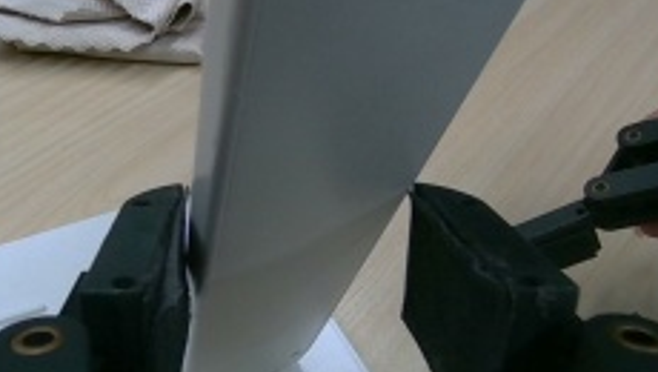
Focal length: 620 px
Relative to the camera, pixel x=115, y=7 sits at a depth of 340 mm.
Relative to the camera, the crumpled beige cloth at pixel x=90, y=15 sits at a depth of 338 mm.
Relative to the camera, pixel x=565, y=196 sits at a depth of 308 mm.
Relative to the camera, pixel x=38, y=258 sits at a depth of 227 mm.
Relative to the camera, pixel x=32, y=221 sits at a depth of 257 mm.
